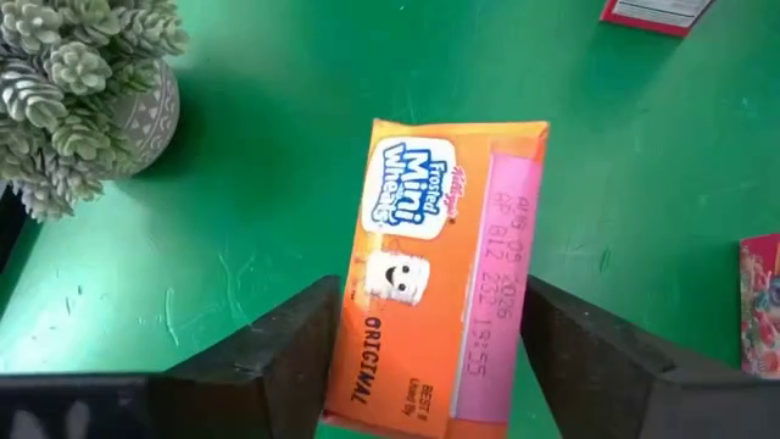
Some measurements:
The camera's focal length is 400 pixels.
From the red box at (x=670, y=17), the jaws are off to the left as seen in the photo.
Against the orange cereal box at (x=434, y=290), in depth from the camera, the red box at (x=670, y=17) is farther.
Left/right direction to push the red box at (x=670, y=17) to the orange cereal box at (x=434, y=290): left.
